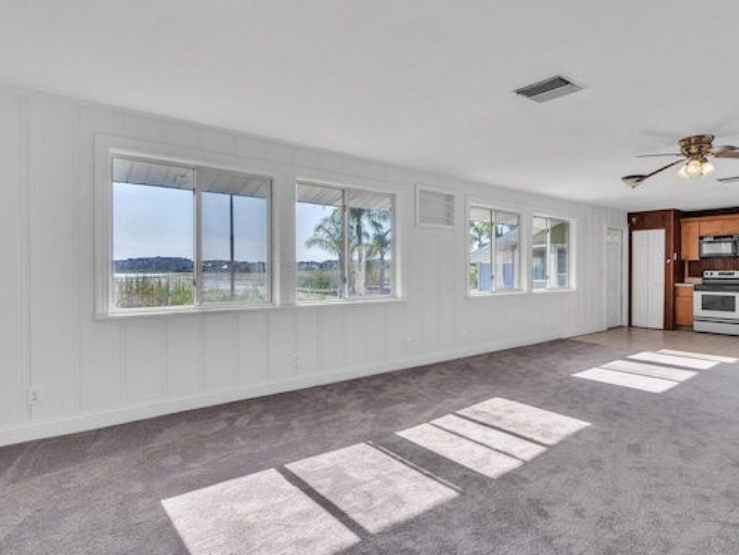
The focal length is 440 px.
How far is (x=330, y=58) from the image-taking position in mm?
2602

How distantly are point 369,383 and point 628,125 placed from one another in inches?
136

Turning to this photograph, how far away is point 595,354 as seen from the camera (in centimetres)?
616

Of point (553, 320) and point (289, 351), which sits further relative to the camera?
point (553, 320)

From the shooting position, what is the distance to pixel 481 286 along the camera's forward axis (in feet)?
21.5

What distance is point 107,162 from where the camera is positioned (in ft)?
11.3

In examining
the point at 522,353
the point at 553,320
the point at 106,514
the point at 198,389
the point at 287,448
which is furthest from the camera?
the point at 553,320

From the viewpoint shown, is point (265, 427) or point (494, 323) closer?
point (265, 427)

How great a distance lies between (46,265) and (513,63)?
3484 mm

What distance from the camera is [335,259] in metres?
4.95

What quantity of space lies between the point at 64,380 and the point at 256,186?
2232 mm

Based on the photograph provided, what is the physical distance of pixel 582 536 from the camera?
6.57 ft

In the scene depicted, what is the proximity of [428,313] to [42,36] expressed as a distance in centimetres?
447

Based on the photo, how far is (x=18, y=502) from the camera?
7.82ft

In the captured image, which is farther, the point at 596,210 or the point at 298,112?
the point at 596,210

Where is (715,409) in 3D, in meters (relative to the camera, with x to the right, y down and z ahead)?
(3.02, 1.15, 3.73)

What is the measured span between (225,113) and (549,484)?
349cm

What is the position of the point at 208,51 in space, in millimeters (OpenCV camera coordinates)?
(-924, -1308, 2547)

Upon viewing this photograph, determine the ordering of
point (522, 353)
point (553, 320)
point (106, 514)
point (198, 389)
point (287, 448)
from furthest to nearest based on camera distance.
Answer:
point (553, 320), point (522, 353), point (198, 389), point (287, 448), point (106, 514)

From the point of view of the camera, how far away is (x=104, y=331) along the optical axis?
3443 mm

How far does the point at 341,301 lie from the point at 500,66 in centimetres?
294

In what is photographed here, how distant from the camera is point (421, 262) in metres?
5.56

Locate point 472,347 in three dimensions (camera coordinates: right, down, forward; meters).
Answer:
(1.45, 0.98, 6.13)
